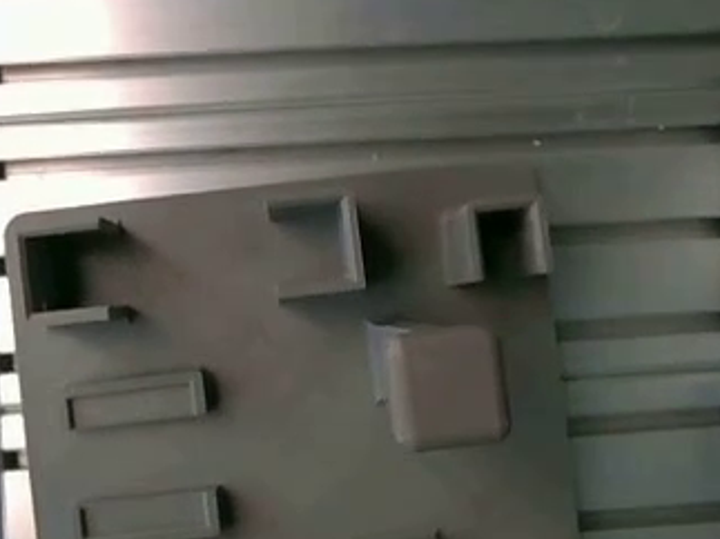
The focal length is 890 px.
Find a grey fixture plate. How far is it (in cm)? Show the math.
Pixel: (212, 442)
Opposite edges: (32, 479), (565, 426)
Size in the image = √((565 - 32)² + (479 - 426)²) = 536 px
Physical size ≈ 21.6 cm
Distance = focal length × physical size / size in the image = 890 × 21.6 / 536 = 35.9 cm
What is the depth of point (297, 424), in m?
0.356
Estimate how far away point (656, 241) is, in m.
0.368
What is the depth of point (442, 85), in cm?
36.8
